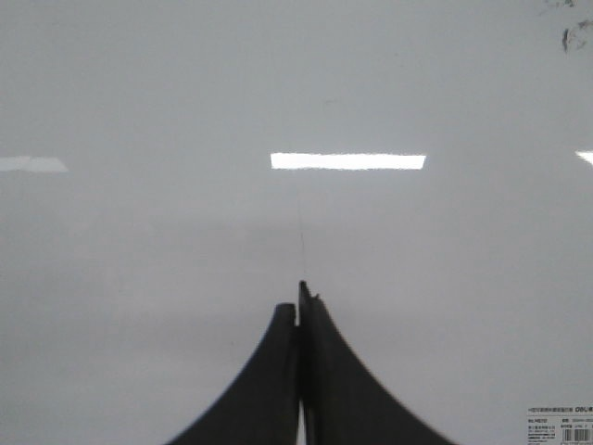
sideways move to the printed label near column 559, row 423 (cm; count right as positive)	17
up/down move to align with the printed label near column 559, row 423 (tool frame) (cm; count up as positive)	-16
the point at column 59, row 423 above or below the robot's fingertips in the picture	below
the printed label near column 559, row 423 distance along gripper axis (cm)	13
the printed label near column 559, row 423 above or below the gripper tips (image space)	below
